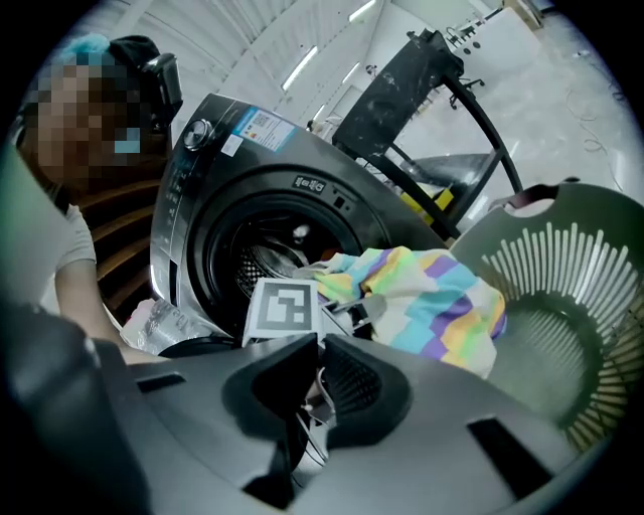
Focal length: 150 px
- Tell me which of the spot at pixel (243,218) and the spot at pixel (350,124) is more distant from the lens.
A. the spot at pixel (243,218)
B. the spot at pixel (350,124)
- B.
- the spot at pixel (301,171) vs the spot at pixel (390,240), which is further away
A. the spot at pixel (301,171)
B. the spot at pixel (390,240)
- B.
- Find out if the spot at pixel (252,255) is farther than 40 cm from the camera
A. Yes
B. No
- A.
